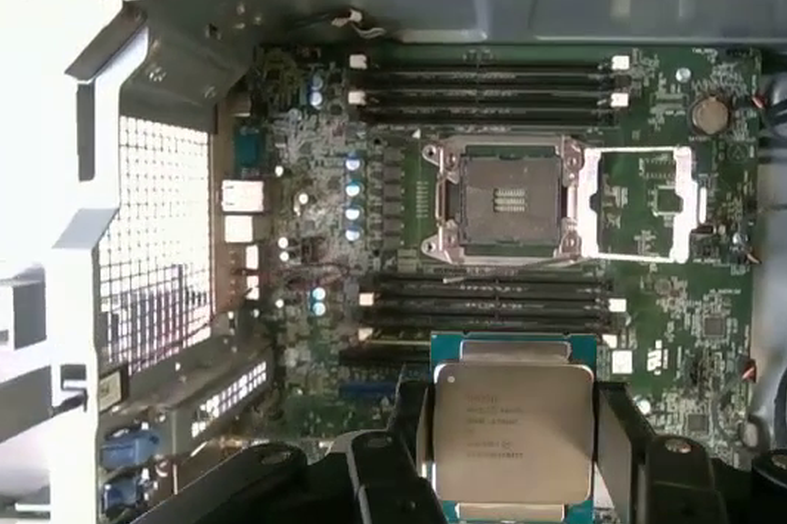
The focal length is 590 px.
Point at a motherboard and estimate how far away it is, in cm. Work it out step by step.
Position in the image: (485, 188)
Edges: (265, 245), (753, 254)
Size in the image = sqrt((753 - 265)^2 + (254 - 245)^2) = 488 px
Physical size ≈ 28.8 cm
Distance = focal length * physical size / size in the image = 590 * 28.8 / 488 = 34.8 cm
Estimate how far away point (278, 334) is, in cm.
35.7
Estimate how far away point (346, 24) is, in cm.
31.5
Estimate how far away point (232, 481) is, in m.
0.093
